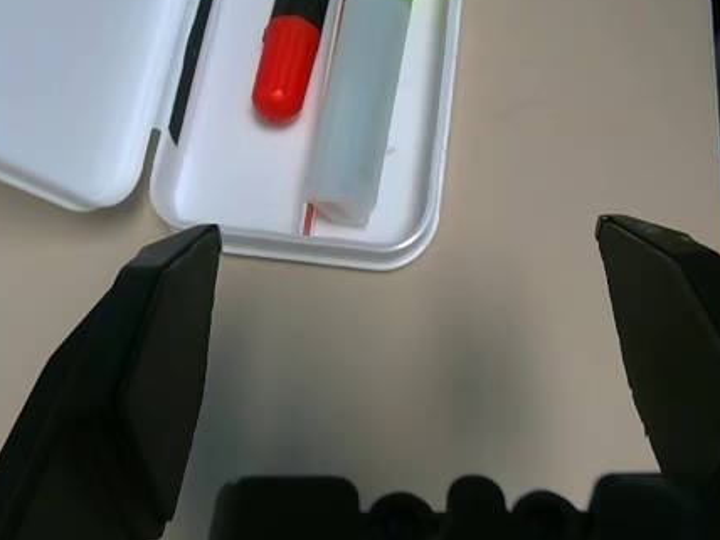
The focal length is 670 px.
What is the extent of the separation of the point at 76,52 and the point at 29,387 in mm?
97

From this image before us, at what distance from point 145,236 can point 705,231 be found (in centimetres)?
16.6

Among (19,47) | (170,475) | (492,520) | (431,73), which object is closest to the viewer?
(492,520)

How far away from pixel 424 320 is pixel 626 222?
8.4 cm

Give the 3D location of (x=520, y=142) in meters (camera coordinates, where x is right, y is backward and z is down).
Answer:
(0.050, -0.206, -0.040)

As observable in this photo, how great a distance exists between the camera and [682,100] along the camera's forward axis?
0.207 metres

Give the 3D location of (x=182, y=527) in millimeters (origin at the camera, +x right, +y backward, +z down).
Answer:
(-47, -180, 68)

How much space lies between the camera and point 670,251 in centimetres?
10.1

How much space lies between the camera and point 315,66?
0.215 metres

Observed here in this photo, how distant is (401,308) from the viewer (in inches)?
7.60

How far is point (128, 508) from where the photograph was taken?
8.6 centimetres

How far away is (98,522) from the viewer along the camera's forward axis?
81 millimetres

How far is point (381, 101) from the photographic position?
0.655 ft

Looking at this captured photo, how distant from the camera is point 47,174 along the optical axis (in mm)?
180

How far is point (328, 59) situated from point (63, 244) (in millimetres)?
103

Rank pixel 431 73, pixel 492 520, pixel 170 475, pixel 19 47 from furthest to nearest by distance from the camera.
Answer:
pixel 431 73 > pixel 19 47 > pixel 170 475 > pixel 492 520

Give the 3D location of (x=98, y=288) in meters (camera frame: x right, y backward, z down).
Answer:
(-0.078, -0.199, 0.005)

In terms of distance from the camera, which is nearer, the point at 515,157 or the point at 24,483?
the point at 24,483

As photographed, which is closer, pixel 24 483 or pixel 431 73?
pixel 24 483

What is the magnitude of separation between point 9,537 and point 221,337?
5.07 inches

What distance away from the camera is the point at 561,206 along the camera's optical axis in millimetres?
199

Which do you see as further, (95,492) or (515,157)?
(515,157)

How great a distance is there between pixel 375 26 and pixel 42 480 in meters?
0.166
